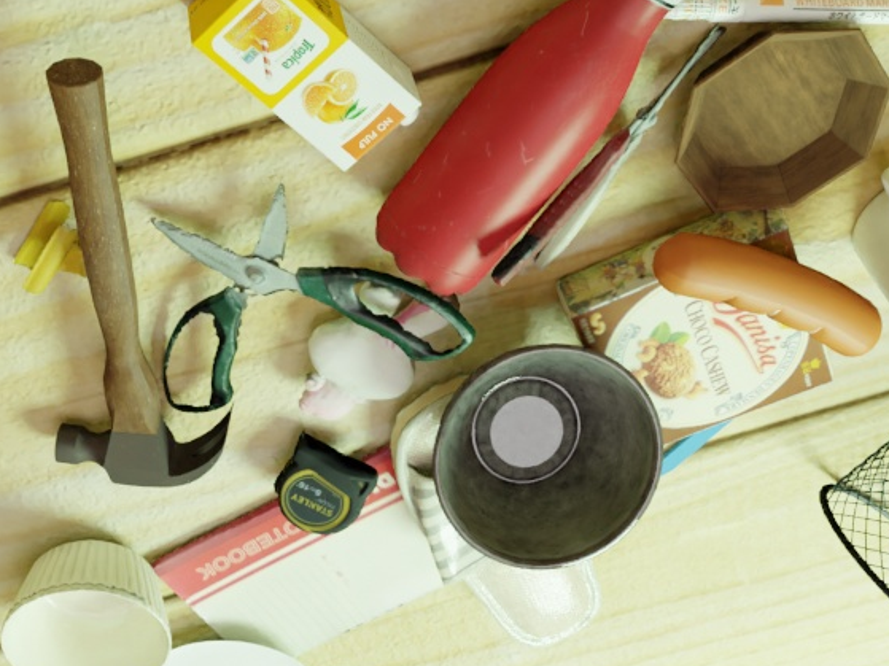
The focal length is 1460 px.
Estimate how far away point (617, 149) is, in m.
0.834
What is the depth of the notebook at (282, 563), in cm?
106.3
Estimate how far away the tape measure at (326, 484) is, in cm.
98.7
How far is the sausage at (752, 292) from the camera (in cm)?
88.0
